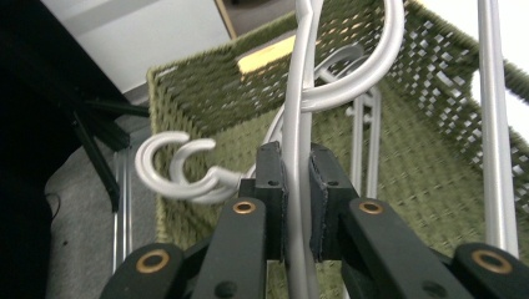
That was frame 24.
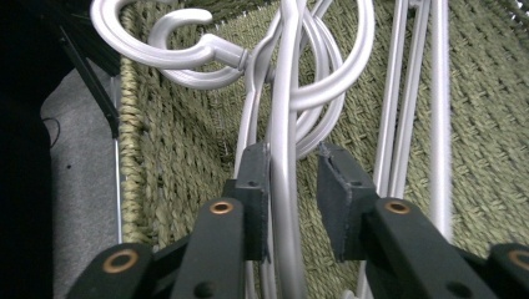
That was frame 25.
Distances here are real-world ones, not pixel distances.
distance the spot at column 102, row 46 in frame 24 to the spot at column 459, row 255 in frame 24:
149.7 centimetres
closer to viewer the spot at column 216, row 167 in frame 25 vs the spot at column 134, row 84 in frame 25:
the spot at column 134, row 84 in frame 25
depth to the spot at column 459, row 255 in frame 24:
6.0 centimetres
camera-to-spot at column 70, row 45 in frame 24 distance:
96.8 centimetres
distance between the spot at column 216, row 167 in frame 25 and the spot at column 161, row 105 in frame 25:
7.3 centimetres
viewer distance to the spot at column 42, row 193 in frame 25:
94.2 centimetres
